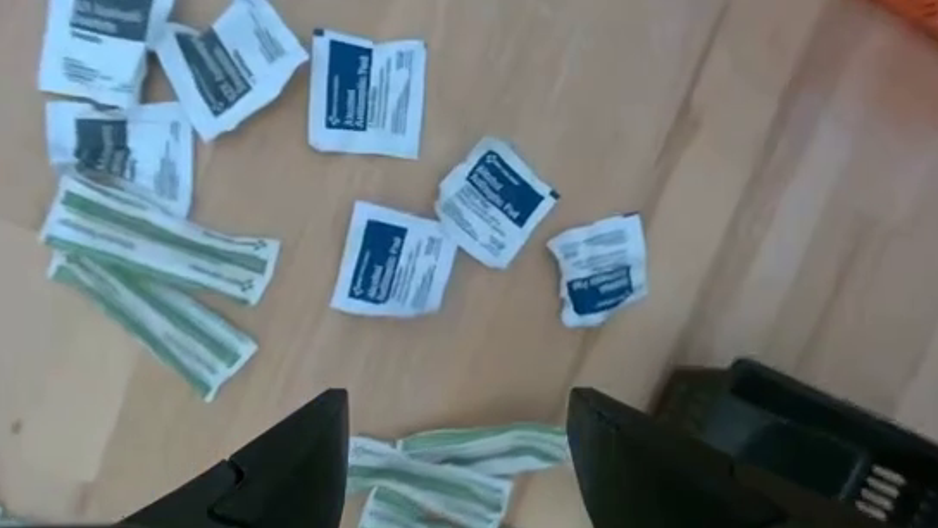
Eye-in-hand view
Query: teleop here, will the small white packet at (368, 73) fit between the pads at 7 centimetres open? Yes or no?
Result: Yes
